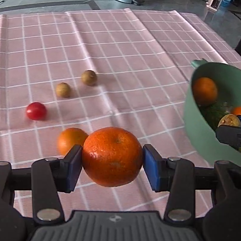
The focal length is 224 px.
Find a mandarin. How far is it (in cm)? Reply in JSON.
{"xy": [112, 155], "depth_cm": 13.1}
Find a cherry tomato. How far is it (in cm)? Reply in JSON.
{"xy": [36, 111], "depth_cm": 30.2}
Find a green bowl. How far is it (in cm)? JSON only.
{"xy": [194, 127], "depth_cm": 29.2}
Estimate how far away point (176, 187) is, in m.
0.077
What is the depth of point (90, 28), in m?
0.508
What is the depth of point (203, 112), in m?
0.348
